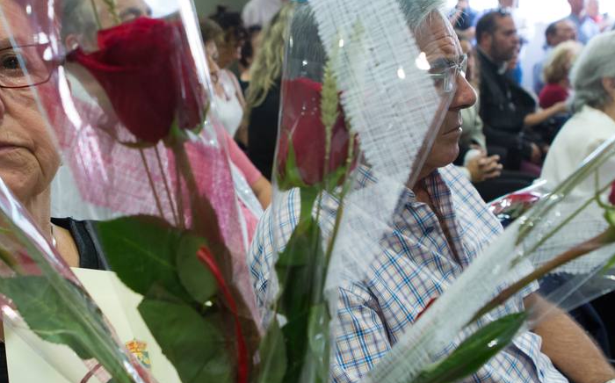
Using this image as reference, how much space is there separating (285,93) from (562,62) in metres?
5.11

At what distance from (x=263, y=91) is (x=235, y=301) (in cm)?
261

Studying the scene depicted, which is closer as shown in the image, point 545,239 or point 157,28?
point 157,28

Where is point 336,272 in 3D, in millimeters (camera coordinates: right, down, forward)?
(21, 60, 600)

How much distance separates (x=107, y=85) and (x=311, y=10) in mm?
186

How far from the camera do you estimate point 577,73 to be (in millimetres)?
2989

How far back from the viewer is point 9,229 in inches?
23.8

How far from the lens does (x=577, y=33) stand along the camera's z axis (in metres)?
9.52

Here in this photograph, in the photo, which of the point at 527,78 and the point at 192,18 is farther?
the point at 527,78

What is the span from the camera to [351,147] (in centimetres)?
58

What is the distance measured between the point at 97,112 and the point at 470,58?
13.0 feet

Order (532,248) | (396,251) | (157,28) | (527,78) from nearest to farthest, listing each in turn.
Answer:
(157,28)
(532,248)
(396,251)
(527,78)

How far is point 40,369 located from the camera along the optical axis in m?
0.82

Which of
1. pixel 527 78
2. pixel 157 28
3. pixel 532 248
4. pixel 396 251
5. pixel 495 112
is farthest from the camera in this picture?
pixel 527 78

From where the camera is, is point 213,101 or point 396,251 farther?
point 396,251

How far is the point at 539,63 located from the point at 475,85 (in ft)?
17.5

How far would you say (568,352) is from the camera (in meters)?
1.65

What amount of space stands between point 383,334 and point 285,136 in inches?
27.0

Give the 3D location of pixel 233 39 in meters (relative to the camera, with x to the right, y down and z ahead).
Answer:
(-0.43, -0.88, 4.65)

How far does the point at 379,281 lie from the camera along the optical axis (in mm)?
1283

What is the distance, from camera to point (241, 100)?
12.7 ft

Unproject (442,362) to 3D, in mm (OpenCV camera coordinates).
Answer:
(94, 120, 582)

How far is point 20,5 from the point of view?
0.59 m
